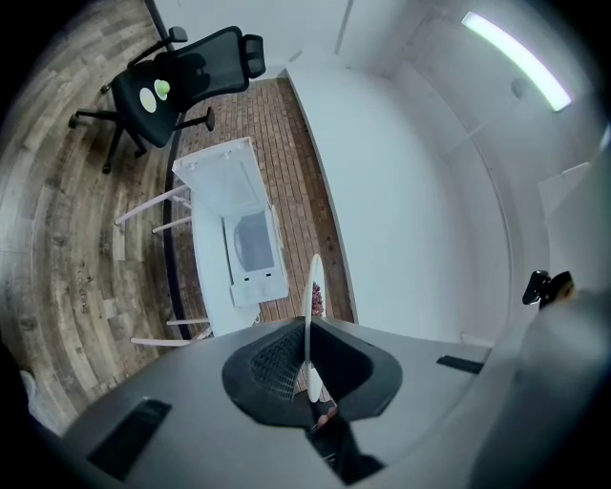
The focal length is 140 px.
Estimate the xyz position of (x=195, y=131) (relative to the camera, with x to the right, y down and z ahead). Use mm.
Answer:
(-1240, -1290, 1167)

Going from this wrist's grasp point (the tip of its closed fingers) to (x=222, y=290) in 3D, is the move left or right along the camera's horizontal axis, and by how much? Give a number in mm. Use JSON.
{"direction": "left", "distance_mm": 314}

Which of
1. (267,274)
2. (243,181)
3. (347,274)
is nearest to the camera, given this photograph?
(243,181)

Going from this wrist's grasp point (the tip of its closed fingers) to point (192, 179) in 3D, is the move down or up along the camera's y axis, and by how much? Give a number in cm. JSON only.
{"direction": "up", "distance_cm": 23.9}

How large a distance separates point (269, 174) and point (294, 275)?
0.865 m

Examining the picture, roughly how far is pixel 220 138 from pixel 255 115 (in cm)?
47.8

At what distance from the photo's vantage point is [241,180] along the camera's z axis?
443 mm

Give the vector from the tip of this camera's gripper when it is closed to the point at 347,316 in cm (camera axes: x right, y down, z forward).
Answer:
(34.4, 52.5, 92.7)

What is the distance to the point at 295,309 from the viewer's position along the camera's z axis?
40.10 inches

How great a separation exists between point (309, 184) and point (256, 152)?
23.72 inches

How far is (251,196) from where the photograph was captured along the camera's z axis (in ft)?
1.871

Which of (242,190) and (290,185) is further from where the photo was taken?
(290,185)

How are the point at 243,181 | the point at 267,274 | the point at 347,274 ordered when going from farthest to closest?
1. the point at 347,274
2. the point at 267,274
3. the point at 243,181

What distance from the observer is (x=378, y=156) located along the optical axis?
3.670ft

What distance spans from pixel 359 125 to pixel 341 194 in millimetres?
887

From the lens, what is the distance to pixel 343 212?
100.0cm

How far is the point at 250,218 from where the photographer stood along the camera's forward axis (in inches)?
27.64

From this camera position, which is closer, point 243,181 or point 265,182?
point 243,181

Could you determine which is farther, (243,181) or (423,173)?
(423,173)

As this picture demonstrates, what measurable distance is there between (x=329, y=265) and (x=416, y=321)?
2.949ft

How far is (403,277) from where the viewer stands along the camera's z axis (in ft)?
3.196

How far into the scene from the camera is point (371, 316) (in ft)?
2.997

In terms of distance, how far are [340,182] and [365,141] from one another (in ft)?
1.924

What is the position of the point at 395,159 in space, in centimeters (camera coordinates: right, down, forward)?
(89.4, -81.8, 113.8)

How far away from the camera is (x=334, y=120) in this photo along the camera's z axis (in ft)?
3.737

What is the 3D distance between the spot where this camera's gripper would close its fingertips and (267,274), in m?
0.527

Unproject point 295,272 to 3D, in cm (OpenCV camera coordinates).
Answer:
(-5.8, 21.8, 105.3)
